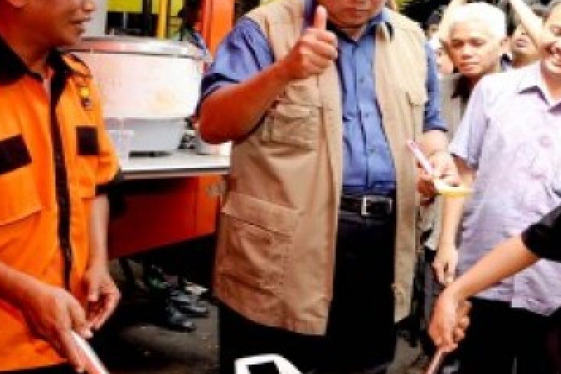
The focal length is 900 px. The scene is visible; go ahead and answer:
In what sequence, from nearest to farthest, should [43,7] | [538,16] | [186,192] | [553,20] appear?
[43,7], [553,20], [186,192], [538,16]

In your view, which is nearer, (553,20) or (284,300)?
(284,300)

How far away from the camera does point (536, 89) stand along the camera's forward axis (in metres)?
3.04

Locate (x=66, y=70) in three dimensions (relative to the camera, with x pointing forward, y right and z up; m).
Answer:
(2.26, -0.52, 0.29)

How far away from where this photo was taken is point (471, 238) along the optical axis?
3095mm

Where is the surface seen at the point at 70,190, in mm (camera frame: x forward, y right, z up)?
(2170, -490, -8)

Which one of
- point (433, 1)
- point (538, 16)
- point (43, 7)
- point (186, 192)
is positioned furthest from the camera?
point (433, 1)

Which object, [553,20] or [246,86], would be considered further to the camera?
[553,20]

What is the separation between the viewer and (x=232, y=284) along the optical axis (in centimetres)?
250

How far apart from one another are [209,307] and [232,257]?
11.8ft

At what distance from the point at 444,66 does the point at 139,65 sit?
2.46 m

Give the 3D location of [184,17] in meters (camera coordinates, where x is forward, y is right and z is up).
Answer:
(4.56, -0.48, 0.84)

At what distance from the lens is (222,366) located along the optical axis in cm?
270

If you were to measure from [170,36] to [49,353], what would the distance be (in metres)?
2.84

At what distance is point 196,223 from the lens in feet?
12.6

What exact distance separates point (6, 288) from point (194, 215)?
193 cm

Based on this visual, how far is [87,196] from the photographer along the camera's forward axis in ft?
7.42

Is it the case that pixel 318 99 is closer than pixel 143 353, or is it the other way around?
pixel 318 99

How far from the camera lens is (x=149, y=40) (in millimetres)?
3261

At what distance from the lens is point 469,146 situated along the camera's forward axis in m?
3.17

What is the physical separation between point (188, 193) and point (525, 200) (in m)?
1.46

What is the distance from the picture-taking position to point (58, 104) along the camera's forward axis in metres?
2.18

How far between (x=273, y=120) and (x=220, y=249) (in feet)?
1.28
